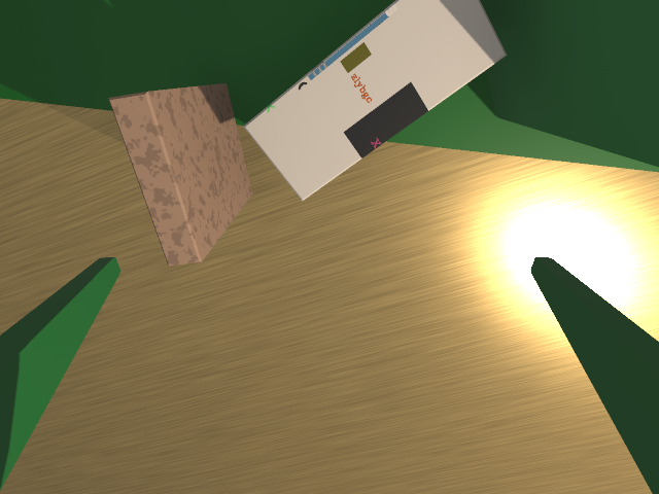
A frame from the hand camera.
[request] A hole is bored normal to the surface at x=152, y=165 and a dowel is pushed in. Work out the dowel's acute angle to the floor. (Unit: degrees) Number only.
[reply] 90
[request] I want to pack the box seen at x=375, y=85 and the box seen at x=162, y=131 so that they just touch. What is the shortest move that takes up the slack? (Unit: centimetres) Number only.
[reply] 2.3
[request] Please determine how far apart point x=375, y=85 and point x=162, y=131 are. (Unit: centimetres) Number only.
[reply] 8.5
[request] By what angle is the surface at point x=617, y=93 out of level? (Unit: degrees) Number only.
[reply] 90
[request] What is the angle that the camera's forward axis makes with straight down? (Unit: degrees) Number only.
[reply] 25
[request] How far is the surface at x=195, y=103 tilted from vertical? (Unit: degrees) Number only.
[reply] 0
